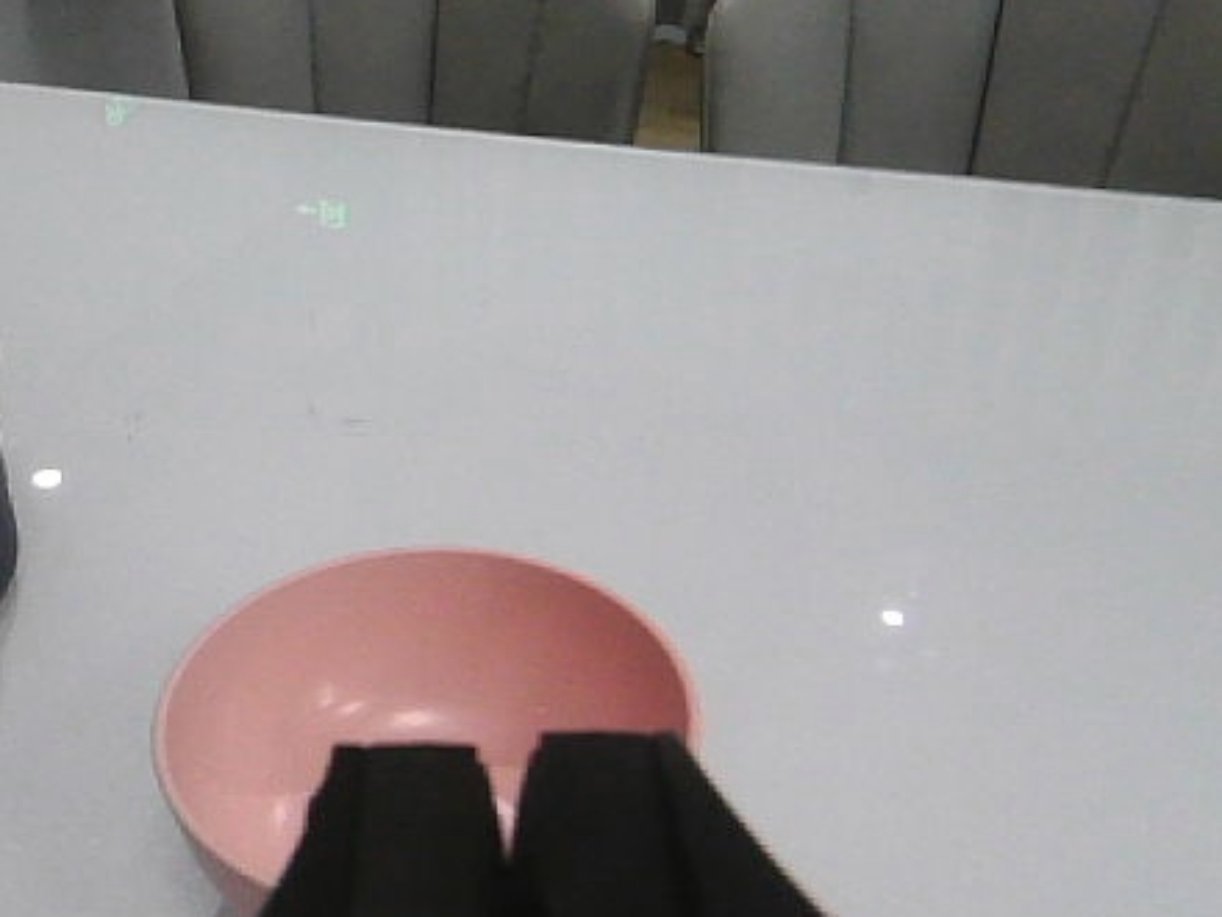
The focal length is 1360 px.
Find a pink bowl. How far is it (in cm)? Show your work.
Pixel: (479, 648)
Opposite edges: (159, 776), (646, 623)
Apparent span = sqrt((646 - 159)^2 + (776 - 623)^2) = 510 px
Actual span: about 14.2 cm
Distance = focal length * actual span / apparent span = 1360 * 14.2 / 510 = 37.9 cm
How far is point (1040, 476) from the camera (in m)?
0.543
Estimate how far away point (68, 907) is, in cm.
36.3
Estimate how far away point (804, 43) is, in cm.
112.4
